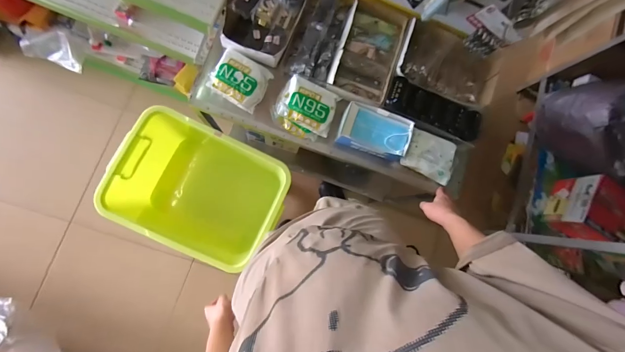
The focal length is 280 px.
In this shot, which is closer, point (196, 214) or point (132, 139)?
point (132, 139)

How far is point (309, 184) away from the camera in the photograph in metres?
1.52

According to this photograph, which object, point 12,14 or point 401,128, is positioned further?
point 12,14

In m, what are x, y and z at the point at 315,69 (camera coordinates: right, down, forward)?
(0.008, -0.296, 0.785)

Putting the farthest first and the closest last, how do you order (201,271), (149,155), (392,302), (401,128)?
(201,271), (149,155), (401,128), (392,302)

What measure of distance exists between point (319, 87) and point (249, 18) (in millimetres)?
273

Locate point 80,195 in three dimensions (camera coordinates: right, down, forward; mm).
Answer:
(-1190, 98, 1449)

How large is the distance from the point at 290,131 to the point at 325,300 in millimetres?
541

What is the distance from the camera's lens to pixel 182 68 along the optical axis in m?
1.34

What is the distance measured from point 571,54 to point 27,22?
2.67 metres

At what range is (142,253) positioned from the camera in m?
1.64

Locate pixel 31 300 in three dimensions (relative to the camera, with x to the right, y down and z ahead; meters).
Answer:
(-1.351, 0.600, 1.358)

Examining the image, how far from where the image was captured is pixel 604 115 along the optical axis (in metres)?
1.27

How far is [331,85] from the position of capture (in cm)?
75.5

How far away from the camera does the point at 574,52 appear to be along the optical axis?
58.65 inches

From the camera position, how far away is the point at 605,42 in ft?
4.41

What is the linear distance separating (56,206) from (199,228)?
0.79m

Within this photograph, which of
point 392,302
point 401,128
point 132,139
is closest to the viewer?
point 392,302

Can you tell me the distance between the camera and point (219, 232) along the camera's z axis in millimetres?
1305

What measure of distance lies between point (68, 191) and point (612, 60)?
2.76 m

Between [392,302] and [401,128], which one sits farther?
[401,128]

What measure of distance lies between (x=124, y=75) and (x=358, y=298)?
1.64m

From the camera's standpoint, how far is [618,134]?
1.26m
